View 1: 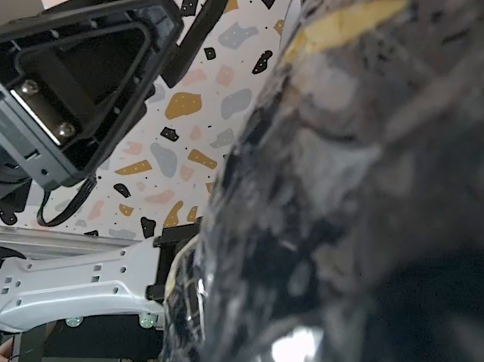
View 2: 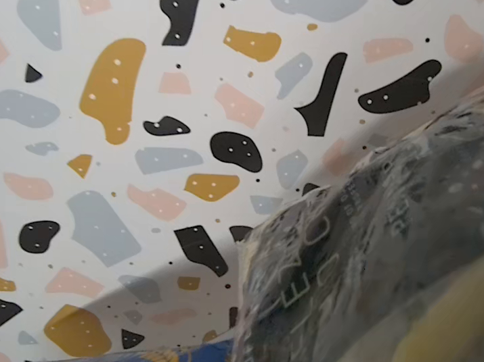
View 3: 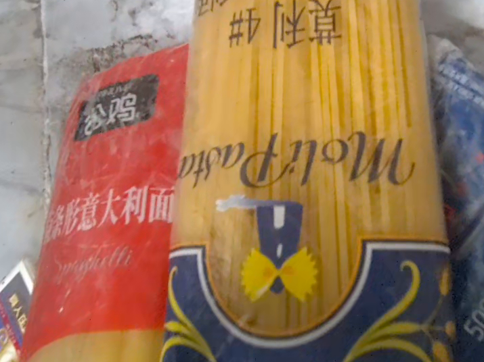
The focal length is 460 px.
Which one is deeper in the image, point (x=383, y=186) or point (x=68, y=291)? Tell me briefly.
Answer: Point (x=68, y=291) lies farther out.
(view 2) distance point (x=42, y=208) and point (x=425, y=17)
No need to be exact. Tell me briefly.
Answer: roughly 308 mm
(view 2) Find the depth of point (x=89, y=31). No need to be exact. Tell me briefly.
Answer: 298 mm.
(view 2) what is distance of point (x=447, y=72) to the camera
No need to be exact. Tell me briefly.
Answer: 294 mm or so.
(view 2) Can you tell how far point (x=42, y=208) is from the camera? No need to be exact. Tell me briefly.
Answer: Looks like 378 mm.
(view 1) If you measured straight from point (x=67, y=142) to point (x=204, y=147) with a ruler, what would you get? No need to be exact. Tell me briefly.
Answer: They're about 578 mm apart.
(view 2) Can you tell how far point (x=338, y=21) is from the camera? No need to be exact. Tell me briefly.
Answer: I'd say 280 mm.
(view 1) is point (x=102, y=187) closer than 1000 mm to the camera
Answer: yes
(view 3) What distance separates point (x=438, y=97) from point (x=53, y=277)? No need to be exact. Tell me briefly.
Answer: My estimate is 136 mm.
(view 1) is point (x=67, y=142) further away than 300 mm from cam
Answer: no
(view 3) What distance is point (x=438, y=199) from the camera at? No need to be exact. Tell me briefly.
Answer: It's about 114 mm away.
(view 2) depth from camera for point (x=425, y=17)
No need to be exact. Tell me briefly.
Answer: Its depth is about 274 mm.
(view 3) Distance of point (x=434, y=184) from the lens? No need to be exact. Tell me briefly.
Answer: I'd say 115 mm.
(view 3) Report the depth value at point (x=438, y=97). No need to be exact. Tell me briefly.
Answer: I'd say 126 mm.
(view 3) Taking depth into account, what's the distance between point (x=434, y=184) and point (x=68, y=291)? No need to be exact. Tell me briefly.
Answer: It comes to 118 mm.
